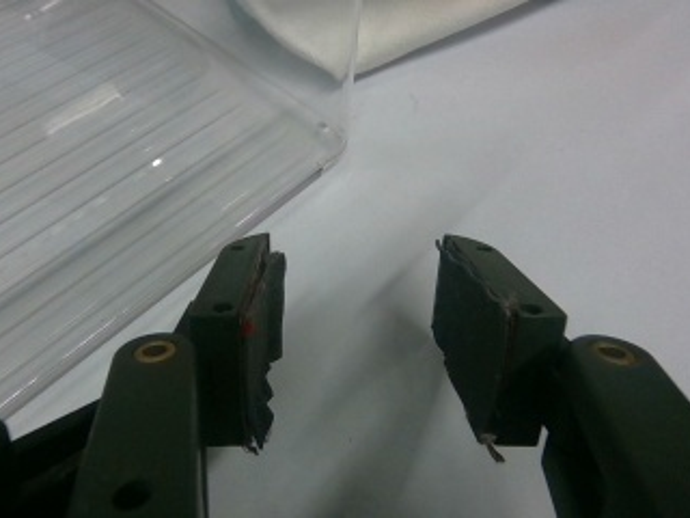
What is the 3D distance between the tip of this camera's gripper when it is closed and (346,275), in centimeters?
0.7

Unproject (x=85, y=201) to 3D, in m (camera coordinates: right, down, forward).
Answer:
(-0.073, -0.016, 0.127)

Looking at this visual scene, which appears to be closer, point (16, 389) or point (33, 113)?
point (16, 389)

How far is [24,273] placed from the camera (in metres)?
0.11

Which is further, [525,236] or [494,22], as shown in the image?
[494,22]

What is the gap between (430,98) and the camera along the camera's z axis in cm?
15.7

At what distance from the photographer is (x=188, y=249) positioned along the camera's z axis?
0.395 ft

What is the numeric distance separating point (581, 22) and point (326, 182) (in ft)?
0.42

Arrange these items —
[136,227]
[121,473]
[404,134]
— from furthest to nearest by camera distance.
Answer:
1. [404,134]
2. [136,227]
3. [121,473]

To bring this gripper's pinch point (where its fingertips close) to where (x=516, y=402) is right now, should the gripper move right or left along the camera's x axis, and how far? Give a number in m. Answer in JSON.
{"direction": "right", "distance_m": 0.025}

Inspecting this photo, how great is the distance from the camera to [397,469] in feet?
0.32

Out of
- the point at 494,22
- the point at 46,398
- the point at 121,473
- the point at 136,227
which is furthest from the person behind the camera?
the point at 494,22

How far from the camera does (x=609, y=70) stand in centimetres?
17.0

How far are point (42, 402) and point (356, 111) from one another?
119mm

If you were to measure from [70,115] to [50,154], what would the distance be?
0.02m

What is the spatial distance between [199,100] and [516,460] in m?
0.14

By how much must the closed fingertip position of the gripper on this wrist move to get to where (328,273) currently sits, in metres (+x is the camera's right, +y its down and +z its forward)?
(-0.006, -0.004, 0.006)

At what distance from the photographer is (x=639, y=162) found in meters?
0.15

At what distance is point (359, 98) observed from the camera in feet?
0.51

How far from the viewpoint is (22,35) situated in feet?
0.54

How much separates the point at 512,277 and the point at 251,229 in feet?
0.23

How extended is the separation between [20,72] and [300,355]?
5.55 inches

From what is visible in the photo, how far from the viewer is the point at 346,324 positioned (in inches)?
4.44

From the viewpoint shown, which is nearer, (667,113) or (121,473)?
(121,473)

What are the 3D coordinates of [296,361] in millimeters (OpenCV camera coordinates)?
(-11, 24, 107)

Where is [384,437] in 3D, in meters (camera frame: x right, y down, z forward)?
(0.008, 0.038, 0.100)

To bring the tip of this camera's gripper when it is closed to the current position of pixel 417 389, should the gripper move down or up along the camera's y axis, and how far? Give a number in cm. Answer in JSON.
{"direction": "down", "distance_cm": 2.2}
